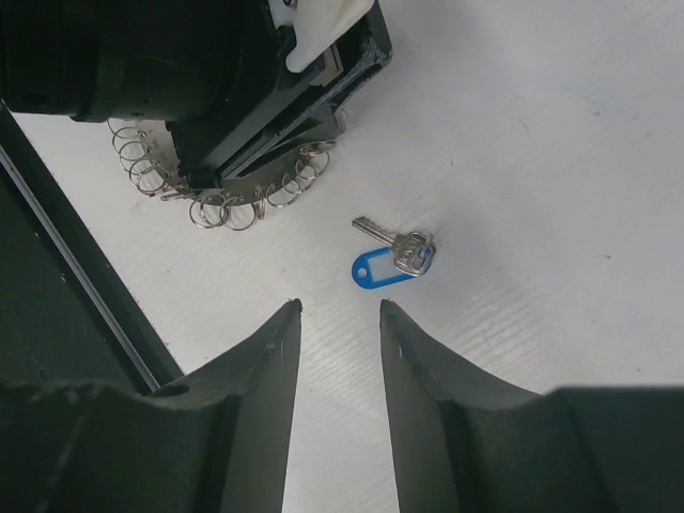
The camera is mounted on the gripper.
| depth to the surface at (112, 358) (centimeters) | 30 |
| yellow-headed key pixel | can't see any yellow-headed key |
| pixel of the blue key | (390, 260) |
